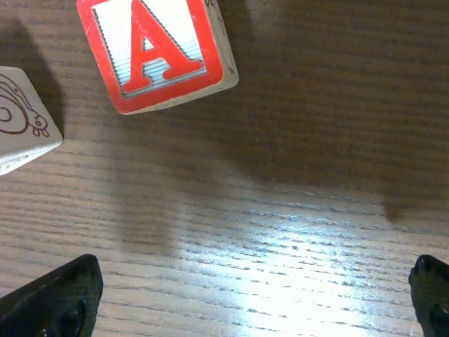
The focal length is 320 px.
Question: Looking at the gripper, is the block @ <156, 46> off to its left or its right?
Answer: left

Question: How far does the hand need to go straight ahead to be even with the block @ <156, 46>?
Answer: 1.0 centimeters

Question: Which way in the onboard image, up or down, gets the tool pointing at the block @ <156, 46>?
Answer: up

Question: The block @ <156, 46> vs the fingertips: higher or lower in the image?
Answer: higher

